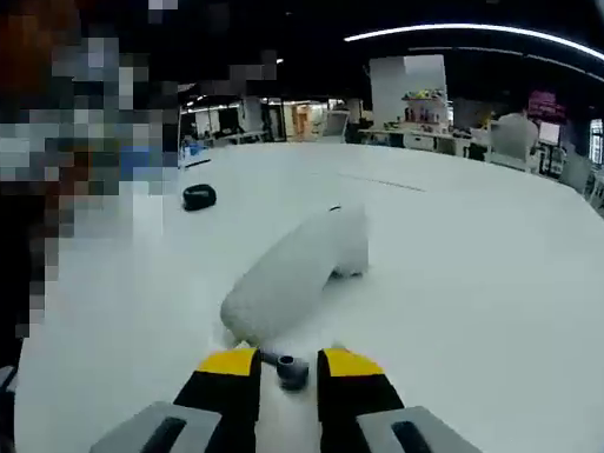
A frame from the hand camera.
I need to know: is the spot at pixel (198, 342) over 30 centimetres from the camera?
No.

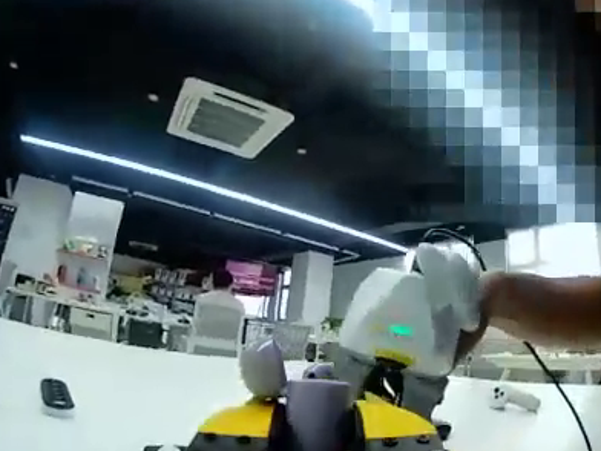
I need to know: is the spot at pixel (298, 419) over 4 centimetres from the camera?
Yes.

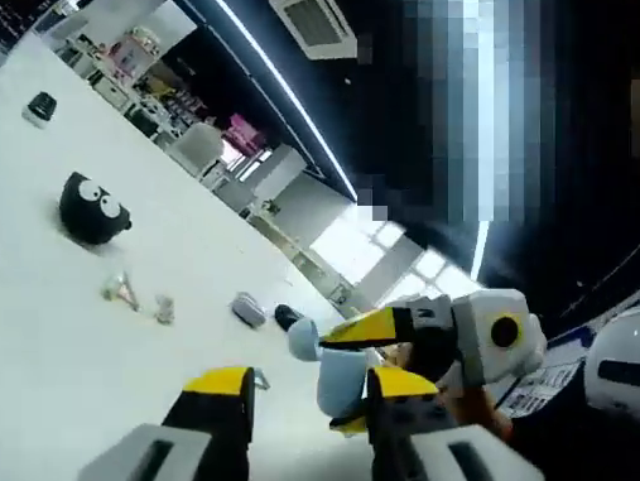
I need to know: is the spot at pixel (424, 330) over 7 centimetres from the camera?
Yes.

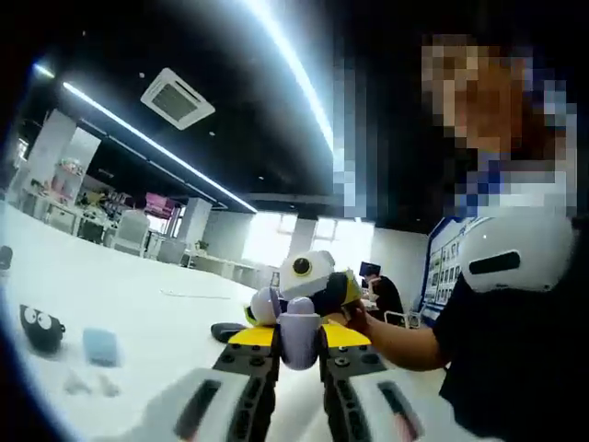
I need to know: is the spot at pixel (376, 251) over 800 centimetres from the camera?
No.

